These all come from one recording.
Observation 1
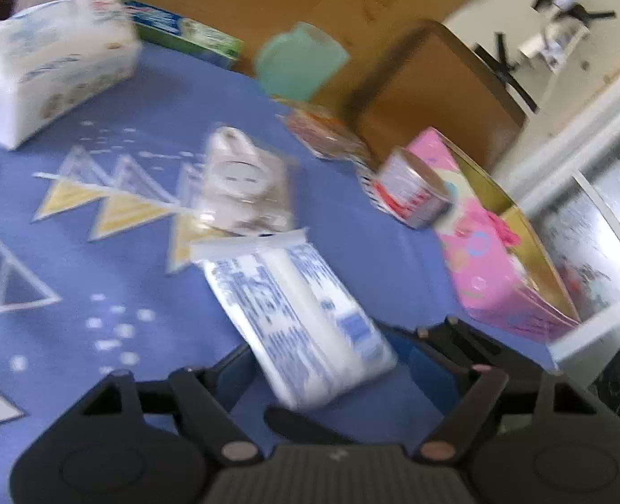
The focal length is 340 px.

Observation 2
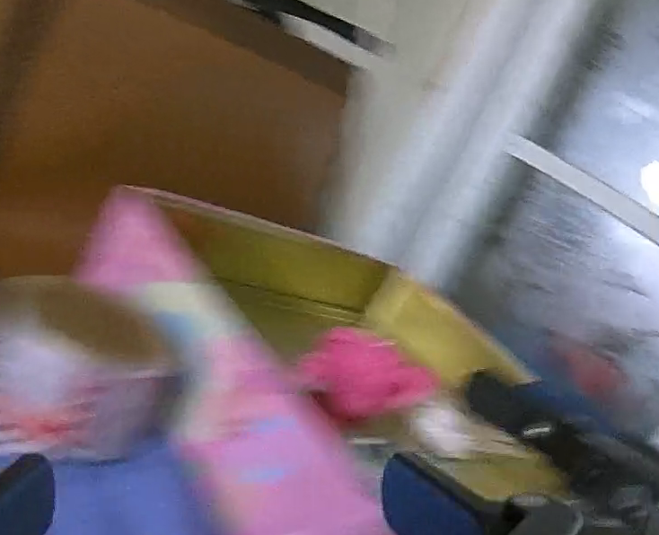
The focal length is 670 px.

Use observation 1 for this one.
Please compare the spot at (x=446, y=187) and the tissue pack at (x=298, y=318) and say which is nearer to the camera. The closer one is the tissue pack at (x=298, y=318).
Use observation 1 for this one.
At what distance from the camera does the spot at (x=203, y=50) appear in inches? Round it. Maybe 14 inches.
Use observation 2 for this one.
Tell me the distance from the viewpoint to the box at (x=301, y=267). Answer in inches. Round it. 23 inches from the camera.
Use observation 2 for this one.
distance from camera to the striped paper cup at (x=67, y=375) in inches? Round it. The striped paper cup at (x=67, y=375) sits about 10 inches away.
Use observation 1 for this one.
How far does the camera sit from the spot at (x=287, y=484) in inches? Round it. Approximately 2 inches.
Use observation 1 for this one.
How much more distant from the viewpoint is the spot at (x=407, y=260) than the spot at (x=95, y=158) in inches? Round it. The spot at (x=407, y=260) is 5 inches farther back.
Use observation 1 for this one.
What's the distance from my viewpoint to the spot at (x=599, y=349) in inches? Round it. 17 inches from the camera.
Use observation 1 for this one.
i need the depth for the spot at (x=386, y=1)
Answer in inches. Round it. I'd estimate 15 inches.
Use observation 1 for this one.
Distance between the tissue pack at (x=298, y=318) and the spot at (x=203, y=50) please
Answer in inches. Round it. I'd say 15 inches.
